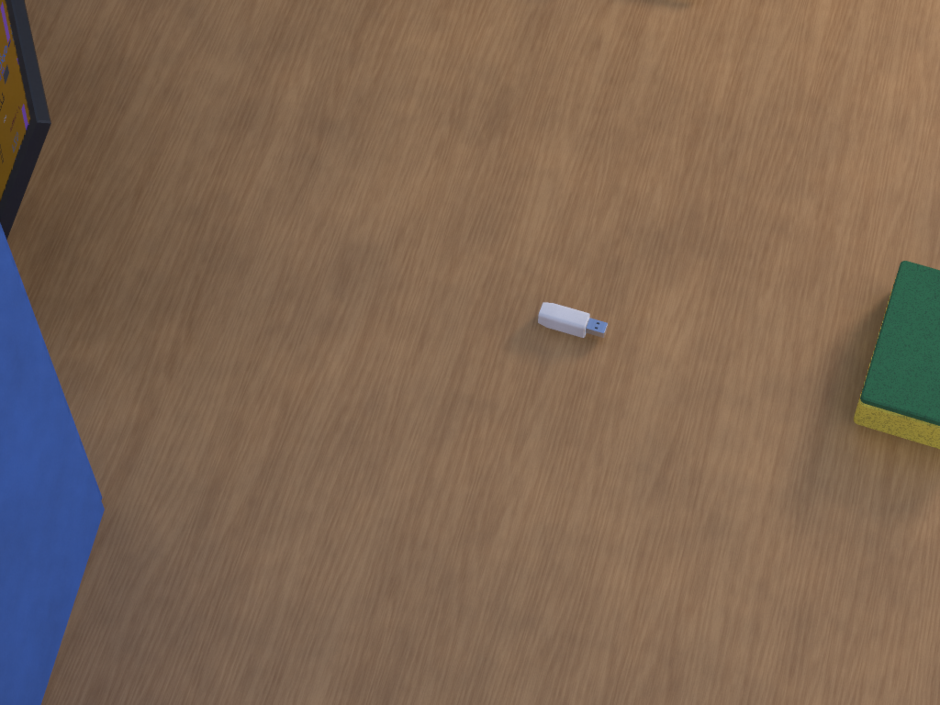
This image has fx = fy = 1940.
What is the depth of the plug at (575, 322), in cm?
119.2
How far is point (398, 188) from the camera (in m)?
1.267
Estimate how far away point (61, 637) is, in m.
1.101
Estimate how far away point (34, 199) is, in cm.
126.5
